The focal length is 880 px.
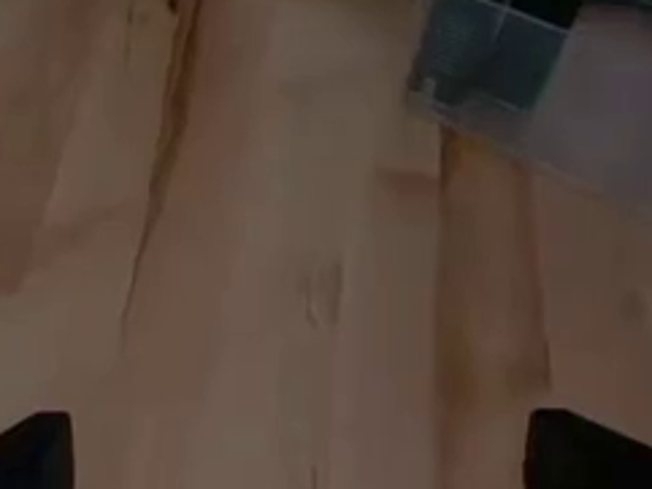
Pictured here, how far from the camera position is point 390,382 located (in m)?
0.371

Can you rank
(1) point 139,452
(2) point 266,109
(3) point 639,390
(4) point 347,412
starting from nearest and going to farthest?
(1) point 139,452, (4) point 347,412, (3) point 639,390, (2) point 266,109

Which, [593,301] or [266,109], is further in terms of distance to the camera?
[266,109]

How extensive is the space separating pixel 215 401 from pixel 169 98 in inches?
6.99

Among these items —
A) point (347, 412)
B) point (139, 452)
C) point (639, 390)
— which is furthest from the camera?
point (639, 390)

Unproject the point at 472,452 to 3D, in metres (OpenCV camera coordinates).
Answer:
(0.058, 0.084, 0.357)

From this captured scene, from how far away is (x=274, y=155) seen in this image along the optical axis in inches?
17.38

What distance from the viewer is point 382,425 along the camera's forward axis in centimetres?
35.7

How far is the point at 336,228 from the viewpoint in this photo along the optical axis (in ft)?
1.374

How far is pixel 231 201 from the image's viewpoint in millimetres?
418

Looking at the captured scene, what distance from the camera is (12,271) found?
37.3cm

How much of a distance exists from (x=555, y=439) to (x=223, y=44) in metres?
0.413

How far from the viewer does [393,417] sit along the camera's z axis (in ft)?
1.184

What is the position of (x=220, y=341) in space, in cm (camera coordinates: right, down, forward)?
(-4.5, 4.2, 36.9)

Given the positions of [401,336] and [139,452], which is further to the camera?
[401,336]

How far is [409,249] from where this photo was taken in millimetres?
417

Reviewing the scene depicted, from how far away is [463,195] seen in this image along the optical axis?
44.4cm

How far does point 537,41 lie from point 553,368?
149mm

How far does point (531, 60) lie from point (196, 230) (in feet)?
0.575

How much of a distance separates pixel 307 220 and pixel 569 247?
0.415 feet

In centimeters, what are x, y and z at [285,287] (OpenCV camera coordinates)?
(-1.9, 2.0, 39.2)

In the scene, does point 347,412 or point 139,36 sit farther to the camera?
point 139,36

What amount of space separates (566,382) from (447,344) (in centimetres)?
5.3
